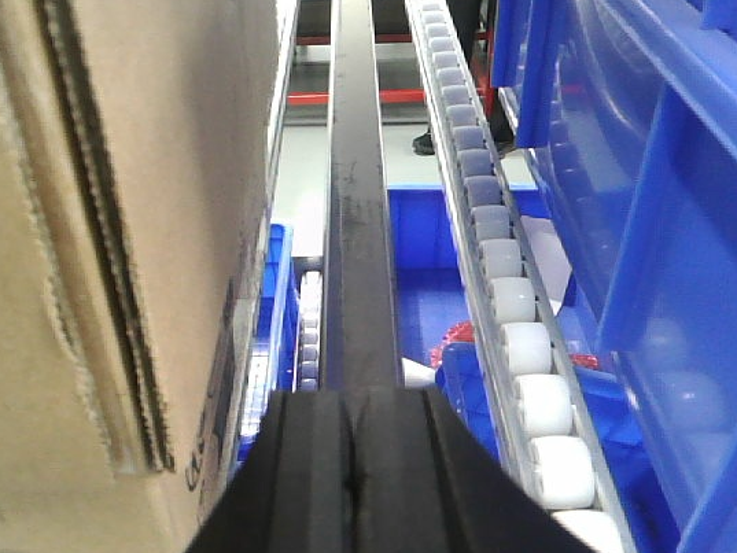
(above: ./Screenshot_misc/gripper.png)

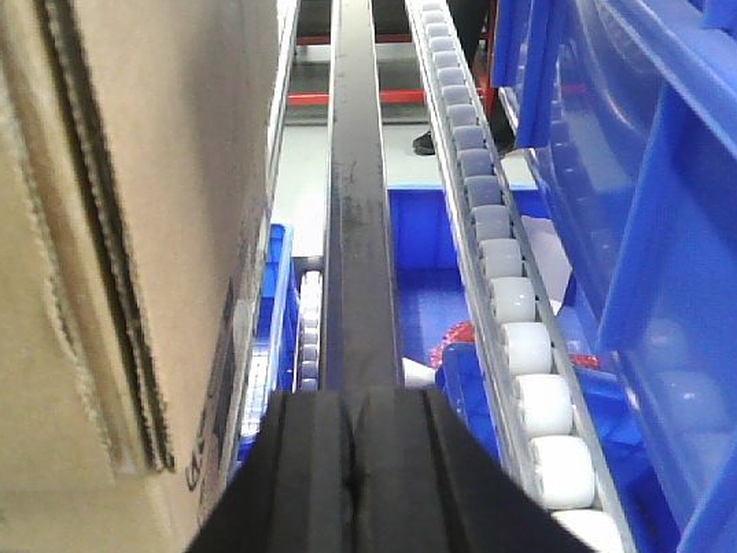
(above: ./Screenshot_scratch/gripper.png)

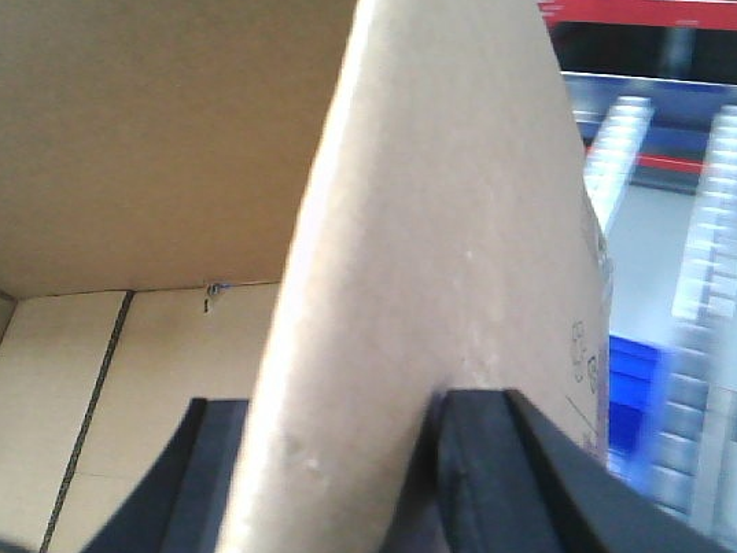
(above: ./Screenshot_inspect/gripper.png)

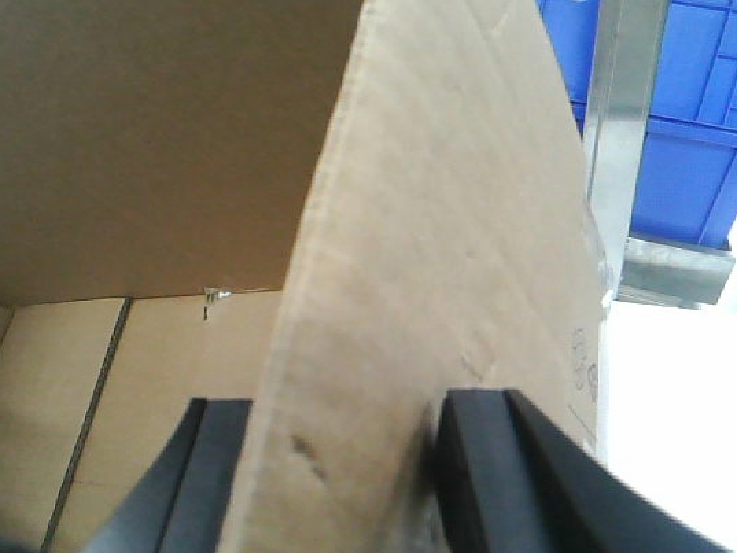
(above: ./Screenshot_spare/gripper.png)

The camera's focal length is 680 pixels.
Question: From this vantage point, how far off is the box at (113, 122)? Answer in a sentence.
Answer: From the lens, the box at (113, 122) is about 26.2 centimetres away.

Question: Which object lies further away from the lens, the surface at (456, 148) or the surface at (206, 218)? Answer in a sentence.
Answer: Between the surface at (206, 218) and the surface at (456, 148), the one that lies farther from the camera is the surface at (206, 218).

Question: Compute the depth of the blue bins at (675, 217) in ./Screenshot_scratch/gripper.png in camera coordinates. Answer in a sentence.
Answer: The picture puts the blue bins at (675, 217) in ./Screenshot_scratch/gripper.png at a depth of 25.9 centimetres.

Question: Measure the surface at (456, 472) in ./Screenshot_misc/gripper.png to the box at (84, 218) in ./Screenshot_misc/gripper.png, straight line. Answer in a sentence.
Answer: From the surface at (456, 472) in ./Screenshot_misc/gripper.png to the box at (84, 218) in ./Screenshot_misc/gripper.png it is 7.4 centimetres.

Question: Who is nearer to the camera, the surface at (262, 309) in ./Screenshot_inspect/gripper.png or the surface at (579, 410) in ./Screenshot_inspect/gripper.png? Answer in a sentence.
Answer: The nearer to the camera, of the surface at (262, 309) in ./Screenshot_inspect/gripper.png and the surface at (579, 410) in ./Screenshot_inspect/gripper.png, is the surface at (579, 410) in ./Screenshot_inspect/gripper.png.

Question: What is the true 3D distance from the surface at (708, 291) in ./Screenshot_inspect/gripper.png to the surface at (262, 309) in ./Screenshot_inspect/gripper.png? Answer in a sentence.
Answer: In the real scene, the surface at (708, 291) in ./Screenshot_inspect/gripper.png and the surface at (262, 309) in ./Screenshot_inspect/gripper.png are separated by 50.8 centimetres, point to point.

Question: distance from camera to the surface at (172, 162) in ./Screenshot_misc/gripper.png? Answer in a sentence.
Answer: The z-distance from the camera to the surface at (172, 162) in ./Screenshot_misc/gripper.png is 16.7 centimetres.

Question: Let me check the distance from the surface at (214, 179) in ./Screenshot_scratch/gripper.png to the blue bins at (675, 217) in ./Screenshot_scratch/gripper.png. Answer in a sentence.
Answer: The Euclidean distance from the surface at (214, 179) in ./Screenshot_scratch/gripper.png to the blue bins at (675, 217) in ./Screenshot_scratch/gripper.png measures 16.9 centimetres.

